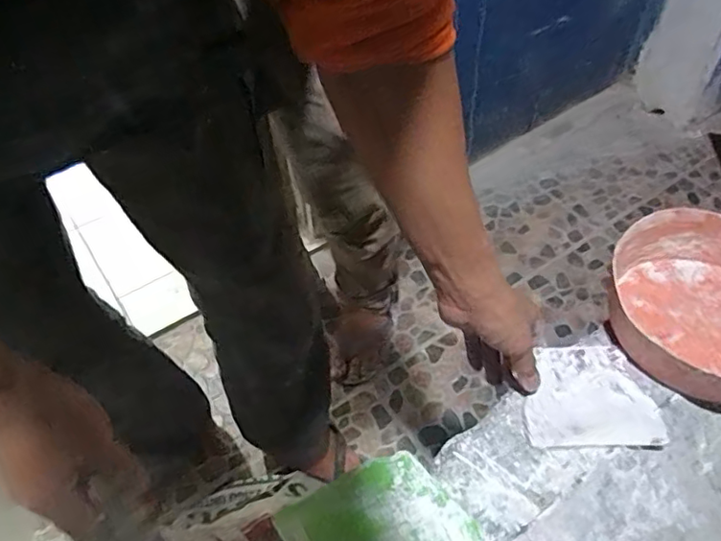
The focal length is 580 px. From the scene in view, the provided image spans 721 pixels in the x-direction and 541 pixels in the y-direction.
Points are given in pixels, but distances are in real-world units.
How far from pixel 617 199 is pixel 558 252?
0.826 ft

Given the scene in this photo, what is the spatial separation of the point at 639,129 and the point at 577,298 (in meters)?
0.65

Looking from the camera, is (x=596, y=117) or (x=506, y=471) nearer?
(x=506, y=471)

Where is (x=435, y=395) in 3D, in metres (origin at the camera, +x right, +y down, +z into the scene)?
(0.141, 0.232, 1.068)

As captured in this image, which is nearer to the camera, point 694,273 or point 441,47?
point 441,47

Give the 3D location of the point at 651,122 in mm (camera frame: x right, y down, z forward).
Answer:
(803, -408, 1558)

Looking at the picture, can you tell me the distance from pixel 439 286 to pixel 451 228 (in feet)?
0.21

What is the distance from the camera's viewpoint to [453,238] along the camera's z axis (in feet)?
1.47

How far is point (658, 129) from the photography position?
1.55 meters

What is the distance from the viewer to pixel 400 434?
1016mm

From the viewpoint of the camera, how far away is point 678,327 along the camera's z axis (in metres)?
0.60

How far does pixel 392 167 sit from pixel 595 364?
32.3cm

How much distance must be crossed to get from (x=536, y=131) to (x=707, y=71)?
436 millimetres

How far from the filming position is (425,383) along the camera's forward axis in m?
1.09

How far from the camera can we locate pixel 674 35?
4.998 feet

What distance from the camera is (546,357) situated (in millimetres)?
582

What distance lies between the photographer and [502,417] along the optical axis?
0.54 m

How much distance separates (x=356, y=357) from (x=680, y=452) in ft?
2.18

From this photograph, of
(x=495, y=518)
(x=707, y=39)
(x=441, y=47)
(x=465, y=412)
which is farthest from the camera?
(x=707, y=39)

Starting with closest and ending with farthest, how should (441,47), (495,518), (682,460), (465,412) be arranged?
1. (441,47)
2. (495,518)
3. (682,460)
4. (465,412)

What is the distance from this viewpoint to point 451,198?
434 mm

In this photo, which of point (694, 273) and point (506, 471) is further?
point (694, 273)

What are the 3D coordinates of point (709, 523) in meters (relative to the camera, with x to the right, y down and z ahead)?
(0.333, 0.241, 0.536)
